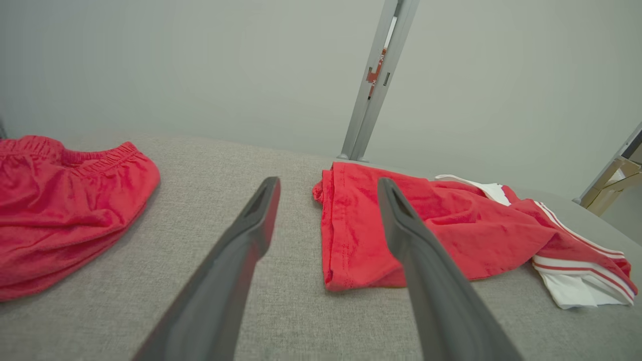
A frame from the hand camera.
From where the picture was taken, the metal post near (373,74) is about 640mm away.
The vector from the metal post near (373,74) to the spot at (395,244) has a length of 635mm.
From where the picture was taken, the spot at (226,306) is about 62mm away.
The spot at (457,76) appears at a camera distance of 659mm.
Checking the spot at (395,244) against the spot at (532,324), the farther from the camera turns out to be the spot at (532,324).
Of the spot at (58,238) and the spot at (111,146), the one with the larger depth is the spot at (111,146).
